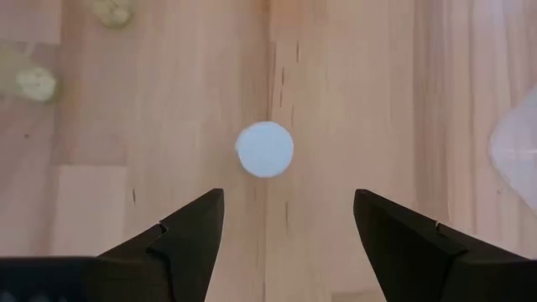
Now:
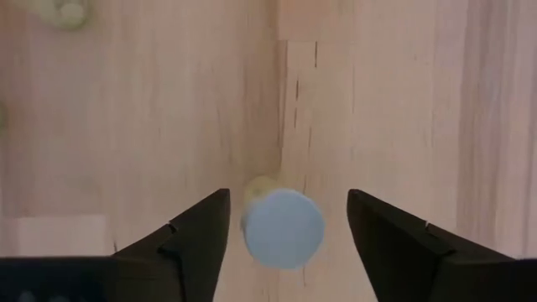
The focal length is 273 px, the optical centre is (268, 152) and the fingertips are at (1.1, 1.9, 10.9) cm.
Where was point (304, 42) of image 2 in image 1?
[289, 42]
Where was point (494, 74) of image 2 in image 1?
[438, 72]
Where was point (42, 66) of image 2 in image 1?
[94, 52]
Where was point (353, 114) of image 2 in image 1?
[327, 98]
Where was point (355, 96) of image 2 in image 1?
[328, 85]
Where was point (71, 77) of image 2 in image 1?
[114, 61]
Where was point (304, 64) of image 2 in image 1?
[288, 59]
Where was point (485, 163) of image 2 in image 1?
[435, 140]
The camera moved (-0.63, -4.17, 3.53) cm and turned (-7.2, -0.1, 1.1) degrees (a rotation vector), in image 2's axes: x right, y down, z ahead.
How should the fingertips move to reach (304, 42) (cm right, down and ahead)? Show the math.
Match in image 1: (289, 42)
Lens distortion: small
With the camera's turn undone = (289, 42) rotated by (7.2, 0.1, -1.1) degrees = (288, -1)
Disparity in y = -1 − 42 = -43 px
Pixels from centre = -1 − 152 = -153 px
Depth = (focal length × move down − pixels from centre × move ahead) / disparity = (273 × (-4.17) − (-153) × 3.53) / (-43) = (-1138.41 − (-540.09)) / (-43) = -598.32 / (-43) = 13.9 cm
Right of the camera = (x − centre x) × depth / focal length = (304 − 268) × 13.9 / 273 = 1.8 cm
Down from the camera = (y − centre y) × depth / focal length = (42 − 152) × 13.9 / 273 = -5.6 cm
From the fingertips = (right, down, depth) − fingertips = (1.8, -5.6, 13.9) − (1.1, 1.9, 10.9) = (0.7, -7.5, 3.0) cm
Between the fingers? no
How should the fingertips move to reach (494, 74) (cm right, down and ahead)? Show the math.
Match in image 1: (438, 72)
Lens distortion: small
With the camera's turn undone = (438, 72) rotated by (7.2, 0.1, -1.1) degrees = (445, 30)
Disparity in x = 445 − 494 = -49 px
Pixels from centre = 445 − 268 = 177 px
Depth = (focal length × move right − pixels from centre × move ahead) / disparity = (273 × (-0.63) − 177 × 3.53) / (-49) = (-171.99 − 624.81) / (-49) = -796.8 / (-49) = 16.3 cm
Right of the camera ≈ 13.7 cm
Down from the camera ≈ -4.7 cm
From the fingertips = (right, down, depth) − fingertips = (13.7, -4.7, 16.3) − (1.1, 1.9, 10.9) = (12.6, -6.6, 5.4) cm
Between the fingers? no
